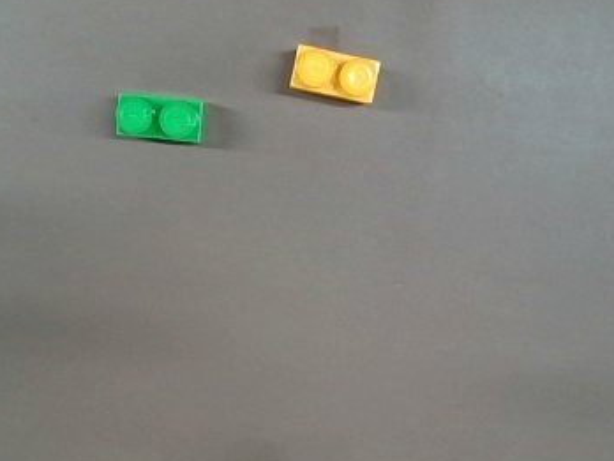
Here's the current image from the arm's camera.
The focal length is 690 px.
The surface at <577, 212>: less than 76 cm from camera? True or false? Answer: True
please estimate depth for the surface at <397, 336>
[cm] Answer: 57.9 cm
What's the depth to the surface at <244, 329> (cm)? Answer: 57.1 cm
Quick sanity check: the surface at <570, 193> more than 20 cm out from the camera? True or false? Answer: True
